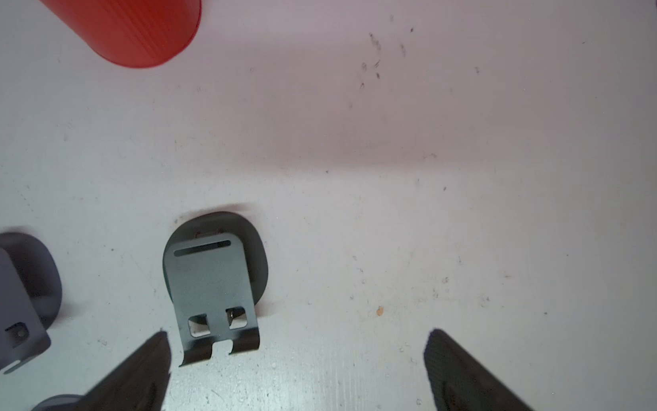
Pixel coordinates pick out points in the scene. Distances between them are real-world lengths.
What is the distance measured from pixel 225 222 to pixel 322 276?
0.094m

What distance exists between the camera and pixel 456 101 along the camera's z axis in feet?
0.871

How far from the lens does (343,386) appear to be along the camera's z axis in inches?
9.22

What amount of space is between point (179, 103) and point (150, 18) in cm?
6.0

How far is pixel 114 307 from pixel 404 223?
0.254 metres

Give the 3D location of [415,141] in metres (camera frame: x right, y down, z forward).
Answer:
(0.079, -0.056, 0.256)

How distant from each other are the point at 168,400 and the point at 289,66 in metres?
0.282

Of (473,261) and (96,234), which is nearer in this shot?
(96,234)

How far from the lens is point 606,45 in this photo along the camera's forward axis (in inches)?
11.63

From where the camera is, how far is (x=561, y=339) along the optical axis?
270 millimetres

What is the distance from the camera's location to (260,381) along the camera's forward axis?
0.222m

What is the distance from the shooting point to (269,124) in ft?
0.766

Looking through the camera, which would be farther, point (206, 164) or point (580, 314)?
point (580, 314)

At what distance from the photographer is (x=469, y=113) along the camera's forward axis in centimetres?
26.7

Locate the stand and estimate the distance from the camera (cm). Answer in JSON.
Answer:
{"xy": [214, 281], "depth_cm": 19.8}

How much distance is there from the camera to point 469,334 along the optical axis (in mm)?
256

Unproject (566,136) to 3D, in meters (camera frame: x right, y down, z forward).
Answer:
(0.228, -0.064, 0.282)

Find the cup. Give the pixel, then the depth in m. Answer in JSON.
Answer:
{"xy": [131, 9], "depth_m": 0.167}

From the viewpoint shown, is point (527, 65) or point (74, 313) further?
point (527, 65)
